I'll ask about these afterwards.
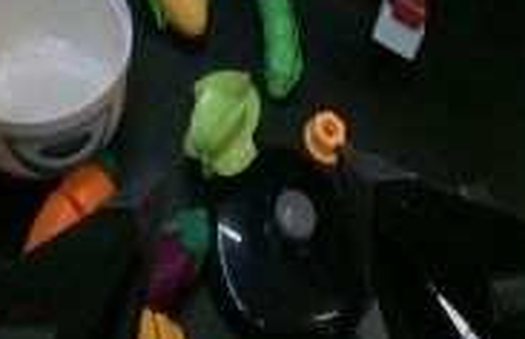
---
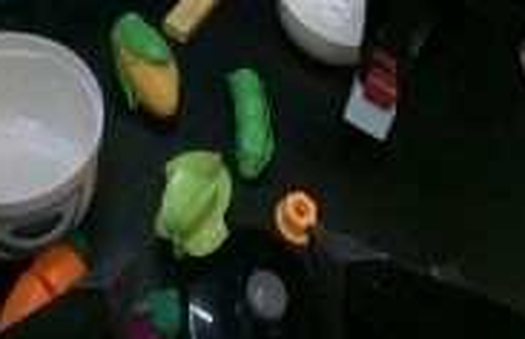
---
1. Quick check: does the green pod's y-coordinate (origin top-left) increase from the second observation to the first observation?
No.
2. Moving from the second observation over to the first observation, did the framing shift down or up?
Down.
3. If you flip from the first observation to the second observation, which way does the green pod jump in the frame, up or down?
Down.
